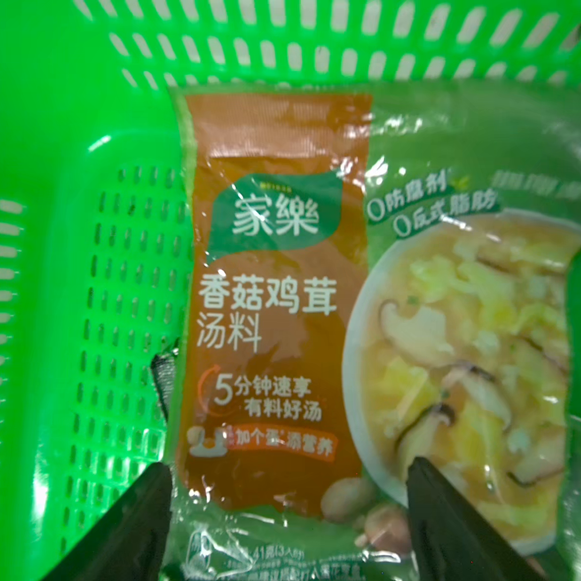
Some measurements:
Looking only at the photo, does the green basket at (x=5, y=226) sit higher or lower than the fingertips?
In the photo, the green basket at (x=5, y=226) appears higher than the fingertips.
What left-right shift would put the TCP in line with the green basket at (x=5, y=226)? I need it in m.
Maybe 0.097 metres left.
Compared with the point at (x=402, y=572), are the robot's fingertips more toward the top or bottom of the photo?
The robot's fingertips are closer to the top edge than the point at (x=402, y=572).
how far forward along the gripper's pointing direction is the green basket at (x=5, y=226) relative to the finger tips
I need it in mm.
Roughly 46 millimetres ahead of the tips.
